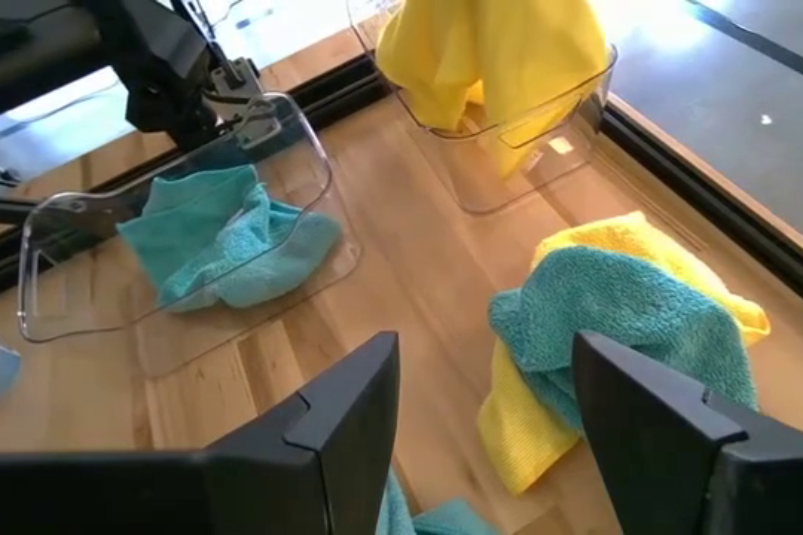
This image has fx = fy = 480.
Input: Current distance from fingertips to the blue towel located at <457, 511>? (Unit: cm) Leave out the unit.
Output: 24.2
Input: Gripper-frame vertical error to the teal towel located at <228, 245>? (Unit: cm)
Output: 7.5 down
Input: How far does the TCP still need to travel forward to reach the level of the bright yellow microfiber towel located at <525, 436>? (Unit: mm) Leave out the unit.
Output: 167
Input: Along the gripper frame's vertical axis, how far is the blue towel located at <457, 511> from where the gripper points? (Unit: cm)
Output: 19.9 down
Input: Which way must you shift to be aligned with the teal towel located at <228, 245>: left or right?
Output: left
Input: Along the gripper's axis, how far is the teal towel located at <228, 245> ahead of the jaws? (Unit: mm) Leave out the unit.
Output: 309
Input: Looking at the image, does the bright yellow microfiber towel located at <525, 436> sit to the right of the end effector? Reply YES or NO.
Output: YES.
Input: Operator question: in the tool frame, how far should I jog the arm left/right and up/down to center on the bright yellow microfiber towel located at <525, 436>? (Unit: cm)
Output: 4.0 right; 16.3 down
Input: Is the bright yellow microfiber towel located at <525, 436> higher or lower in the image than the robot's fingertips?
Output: Lower.
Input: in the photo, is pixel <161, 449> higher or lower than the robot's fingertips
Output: Lower.
